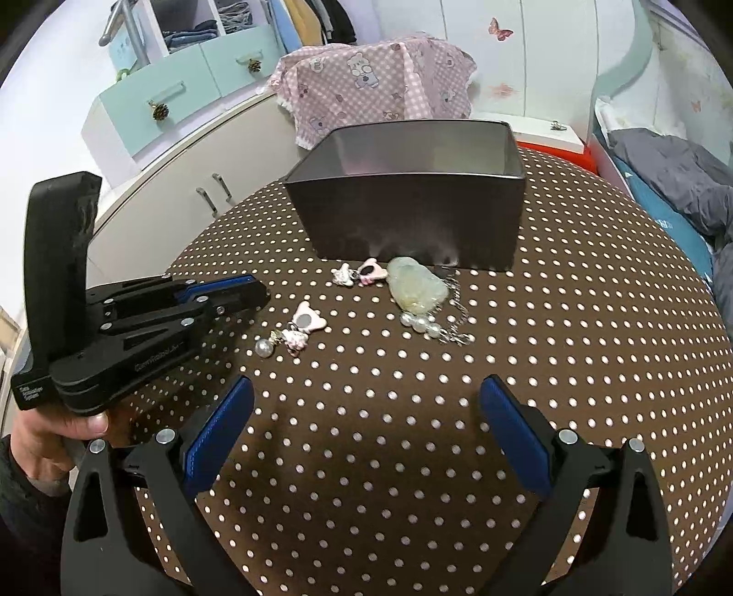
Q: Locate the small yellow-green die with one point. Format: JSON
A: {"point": null}
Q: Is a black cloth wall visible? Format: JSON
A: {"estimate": false}
Q: Does the photo show a tin? Format: JSON
A: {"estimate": true}
